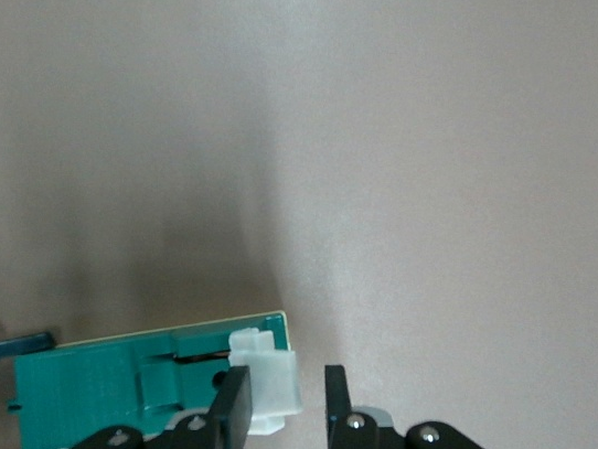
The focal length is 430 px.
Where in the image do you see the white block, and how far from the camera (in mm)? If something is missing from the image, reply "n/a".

<264, 386>, 161mm

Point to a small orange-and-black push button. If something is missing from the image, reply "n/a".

n/a

